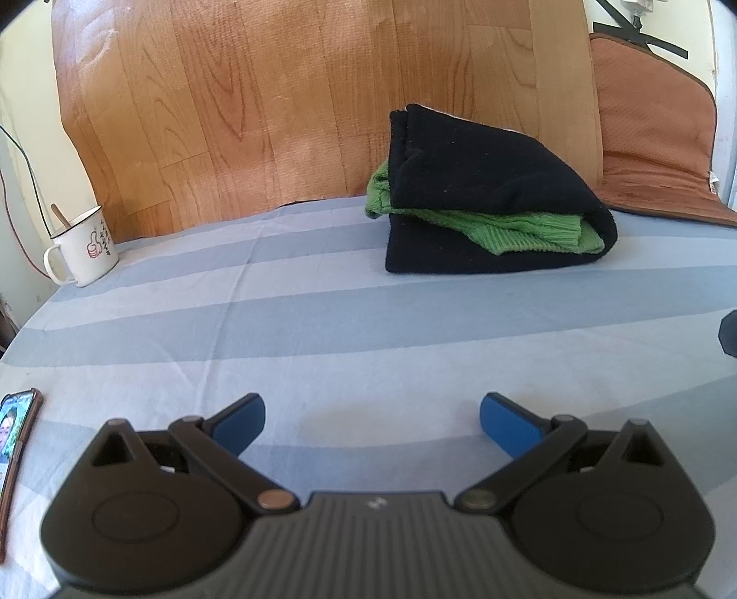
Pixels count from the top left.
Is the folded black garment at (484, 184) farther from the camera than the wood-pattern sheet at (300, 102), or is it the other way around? the wood-pattern sheet
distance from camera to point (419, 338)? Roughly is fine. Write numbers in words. eight inches
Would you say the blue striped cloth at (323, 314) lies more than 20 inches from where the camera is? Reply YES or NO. NO
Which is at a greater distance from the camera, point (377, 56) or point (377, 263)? point (377, 56)
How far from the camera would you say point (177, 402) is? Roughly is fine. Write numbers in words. seven inches
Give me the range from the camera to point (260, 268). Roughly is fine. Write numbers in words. eleven inches
